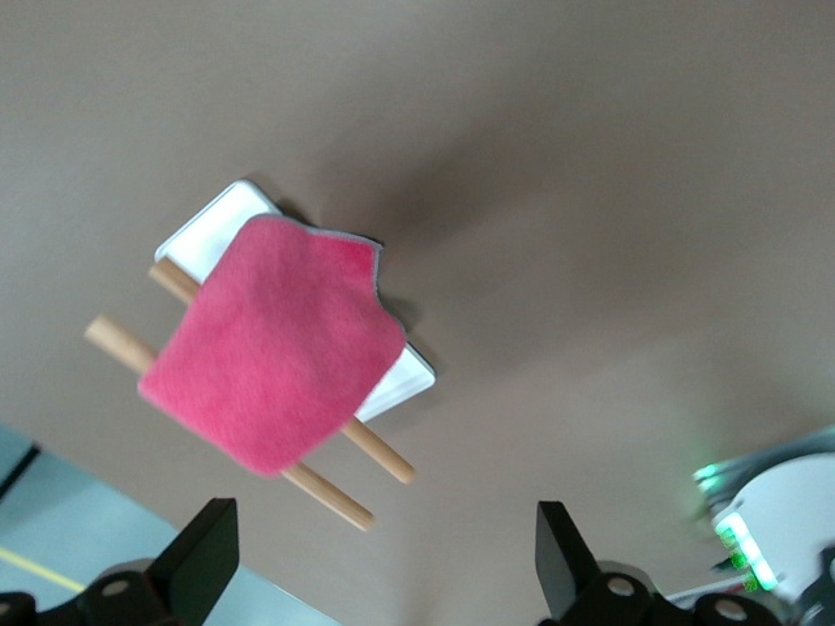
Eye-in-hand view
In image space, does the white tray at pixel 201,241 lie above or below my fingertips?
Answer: above
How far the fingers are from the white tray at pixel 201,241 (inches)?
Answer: roughly 12 inches
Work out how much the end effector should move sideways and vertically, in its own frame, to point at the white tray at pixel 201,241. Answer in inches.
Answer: 6 inches left, 4 inches up
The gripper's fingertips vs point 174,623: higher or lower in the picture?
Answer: higher
